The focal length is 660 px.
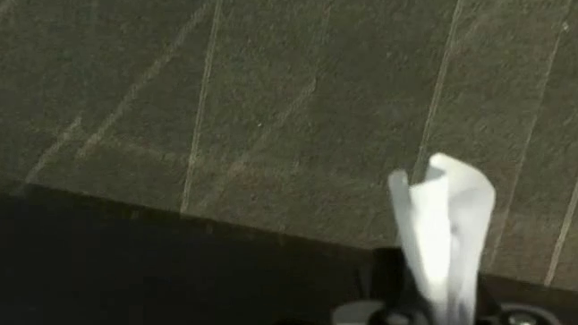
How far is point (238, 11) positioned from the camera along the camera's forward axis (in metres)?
0.857

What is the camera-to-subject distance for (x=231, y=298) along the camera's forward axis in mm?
640

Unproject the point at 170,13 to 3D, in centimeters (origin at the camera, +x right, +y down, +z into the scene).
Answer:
(-15.2, -19.0, 86.0)

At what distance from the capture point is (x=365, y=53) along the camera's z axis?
2.831ft

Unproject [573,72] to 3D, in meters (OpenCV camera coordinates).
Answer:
(0.374, -0.117, 0.864)

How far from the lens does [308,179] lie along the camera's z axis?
896mm

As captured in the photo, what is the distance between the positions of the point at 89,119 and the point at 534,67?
59.3cm

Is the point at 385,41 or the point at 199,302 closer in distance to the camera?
the point at 199,302

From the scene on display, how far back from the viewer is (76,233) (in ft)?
2.412

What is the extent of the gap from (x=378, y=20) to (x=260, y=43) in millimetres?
154

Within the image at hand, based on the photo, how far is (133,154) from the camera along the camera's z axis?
2.935 ft

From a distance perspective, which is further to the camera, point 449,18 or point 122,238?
point 449,18

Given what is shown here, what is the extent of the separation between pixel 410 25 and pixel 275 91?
194 millimetres

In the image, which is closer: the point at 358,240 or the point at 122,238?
the point at 122,238

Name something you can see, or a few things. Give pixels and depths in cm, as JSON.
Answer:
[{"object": "floor", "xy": [283, 54], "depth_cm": 86.5}]

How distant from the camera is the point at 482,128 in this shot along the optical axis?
87.9 centimetres

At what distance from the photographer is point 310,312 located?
0.648m

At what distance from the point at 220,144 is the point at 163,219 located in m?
0.134
